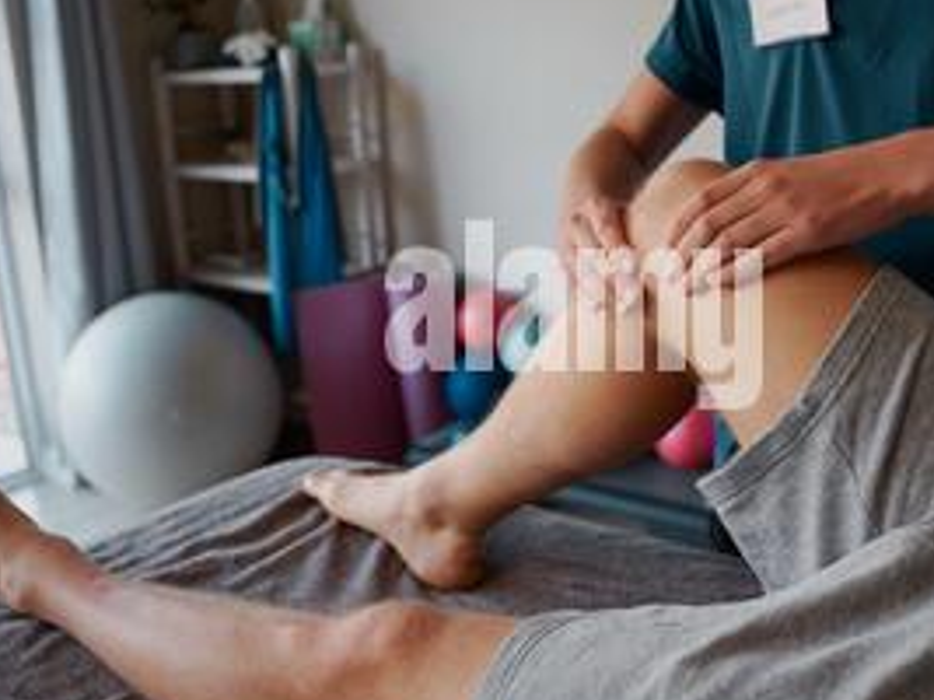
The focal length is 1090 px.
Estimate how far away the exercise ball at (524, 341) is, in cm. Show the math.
Opposite edges: (531, 304), (507, 372)
True span ~ 16.0 cm
Span in the image = sqrt((531 - 507)**2 + (372 - 304)**2) = 72 px
Distance = focal length * true span / span in the image = 1090 * 16.0 / 72 = 242.2 cm
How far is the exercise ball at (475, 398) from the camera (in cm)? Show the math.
Opposite edges: (443, 381), (508, 381)
True span ~ 14.7 cm
Span in the image = 508 - 443 = 65 px
Distance = focal length * true span / span in the image = 1090 * 14.7 / 65 = 246.5 cm
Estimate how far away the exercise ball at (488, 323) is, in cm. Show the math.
Opposite edges: (485, 288), (485, 350)
True span ~ 14.2 cm
Span in the image = 350 - 288 = 62 px
Distance = focal length * true span / span in the image = 1090 * 14.2 / 62 = 249.6 cm
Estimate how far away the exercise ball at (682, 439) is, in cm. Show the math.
Opposite edges: (656, 442), (716, 442)
True span ~ 11.9 cm
Span in the image = 716 - 656 = 60 px
Distance = focal length * true span / span in the image = 1090 * 11.9 / 60 = 216.2 cm
